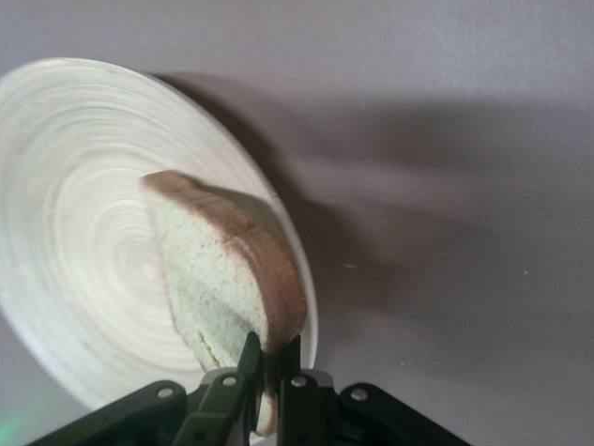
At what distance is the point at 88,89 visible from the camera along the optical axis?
22.2 centimetres

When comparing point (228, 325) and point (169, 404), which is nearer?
point (169, 404)

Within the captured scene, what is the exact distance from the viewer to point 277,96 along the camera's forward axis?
0.717 feet

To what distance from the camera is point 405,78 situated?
19.0cm

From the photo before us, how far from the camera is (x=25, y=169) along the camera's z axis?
0.927 ft

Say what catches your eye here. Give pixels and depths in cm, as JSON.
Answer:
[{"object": "plate", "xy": [82, 232], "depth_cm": 30.2}, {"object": "slice", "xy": [227, 279], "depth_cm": 15.4}]

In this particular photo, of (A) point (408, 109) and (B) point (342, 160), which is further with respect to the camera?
(B) point (342, 160)

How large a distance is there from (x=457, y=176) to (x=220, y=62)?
0.514 ft

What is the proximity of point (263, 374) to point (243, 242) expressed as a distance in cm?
5.4

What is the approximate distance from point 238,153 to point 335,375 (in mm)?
178

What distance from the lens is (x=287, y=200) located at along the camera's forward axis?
23.8cm

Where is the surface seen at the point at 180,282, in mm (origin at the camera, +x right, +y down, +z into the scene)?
(-61, 31, 192)

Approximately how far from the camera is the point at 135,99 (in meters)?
0.212

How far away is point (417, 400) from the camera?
250 millimetres

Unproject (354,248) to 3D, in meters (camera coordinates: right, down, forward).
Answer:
(0.037, 0.016, 0.232)

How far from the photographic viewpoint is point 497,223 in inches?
7.71

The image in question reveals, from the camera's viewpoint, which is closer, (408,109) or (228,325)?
(228,325)

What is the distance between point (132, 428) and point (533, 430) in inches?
9.64
